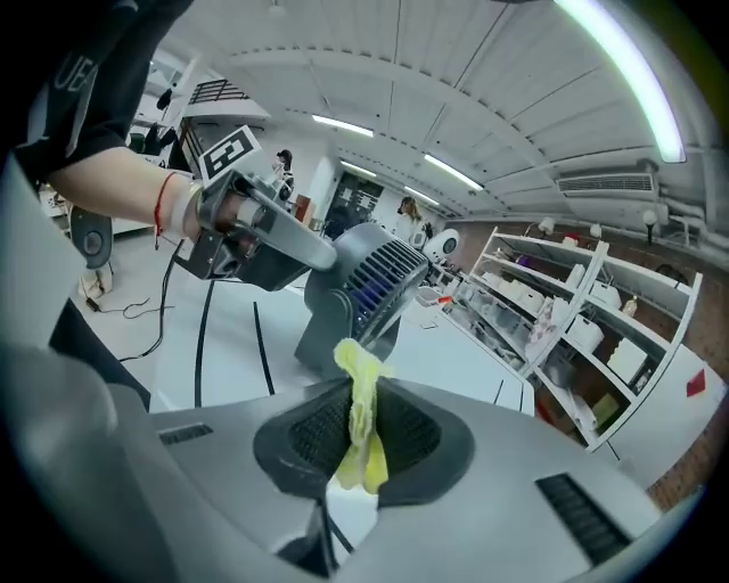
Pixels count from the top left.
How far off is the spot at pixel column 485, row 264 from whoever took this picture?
312cm.

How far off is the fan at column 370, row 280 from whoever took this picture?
14cm.

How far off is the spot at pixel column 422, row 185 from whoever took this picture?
476cm.

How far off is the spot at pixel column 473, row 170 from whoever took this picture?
265cm.

